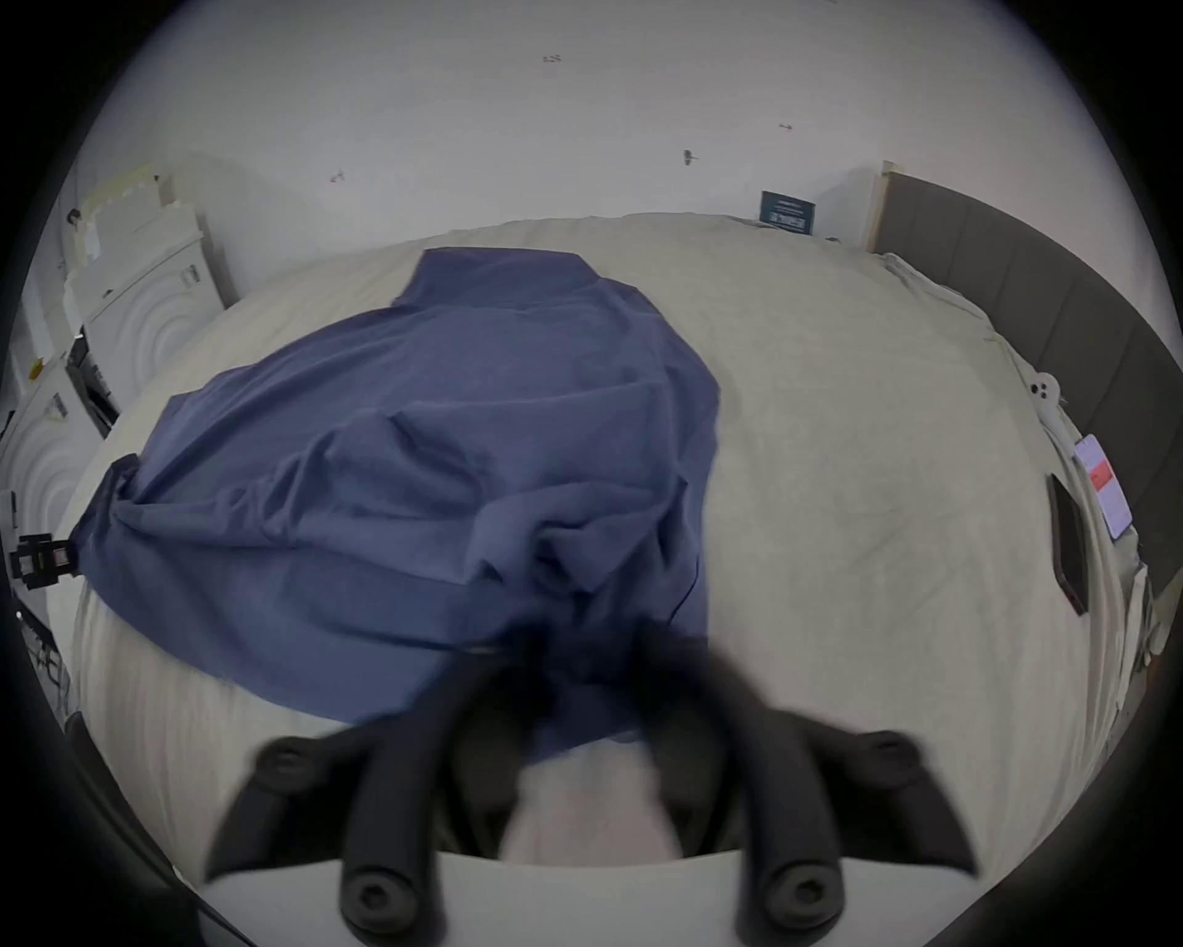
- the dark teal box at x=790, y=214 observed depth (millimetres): 706
